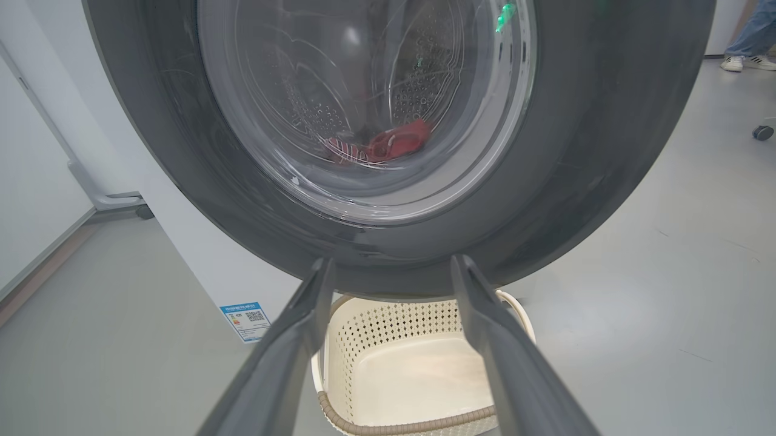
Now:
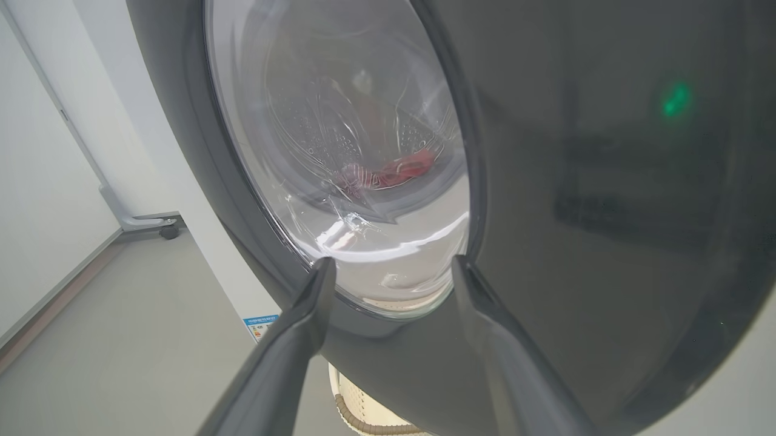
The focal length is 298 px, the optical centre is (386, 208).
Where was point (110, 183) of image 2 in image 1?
[80, 159]
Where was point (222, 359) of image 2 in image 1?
[201, 348]
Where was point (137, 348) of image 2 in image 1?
[111, 336]
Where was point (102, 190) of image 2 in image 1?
[71, 166]
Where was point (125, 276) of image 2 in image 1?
[99, 259]
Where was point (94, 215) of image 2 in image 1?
[65, 193]
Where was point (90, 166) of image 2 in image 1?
[57, 140]
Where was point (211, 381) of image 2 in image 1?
[189, 371]
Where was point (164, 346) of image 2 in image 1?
[140, 334]
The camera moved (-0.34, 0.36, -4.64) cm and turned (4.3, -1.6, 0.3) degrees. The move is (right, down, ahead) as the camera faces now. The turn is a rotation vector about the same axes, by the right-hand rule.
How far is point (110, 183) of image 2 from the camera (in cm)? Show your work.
In image 1: (80, 159)
Lens distortion: too large to triangulate
Depth by eye ≈ 94.8 cm
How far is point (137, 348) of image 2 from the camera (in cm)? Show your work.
In image 1: (111, 336)
Lens distortion: too large to triangulate
Depth by eye ≈ 60.7 cm
